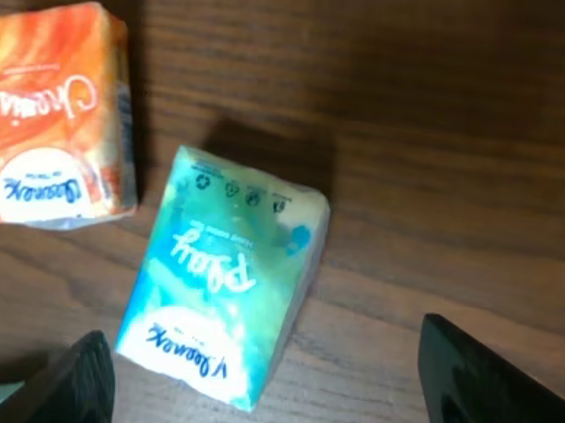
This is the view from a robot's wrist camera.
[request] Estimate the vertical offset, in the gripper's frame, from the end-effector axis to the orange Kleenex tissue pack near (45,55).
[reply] 4.8 cm up
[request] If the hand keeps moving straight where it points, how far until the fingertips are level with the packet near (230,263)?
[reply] 5.2 cm
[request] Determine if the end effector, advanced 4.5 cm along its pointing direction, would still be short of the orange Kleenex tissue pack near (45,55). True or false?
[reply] true
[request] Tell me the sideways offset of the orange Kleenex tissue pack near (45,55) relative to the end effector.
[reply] 7.0 cm to the left
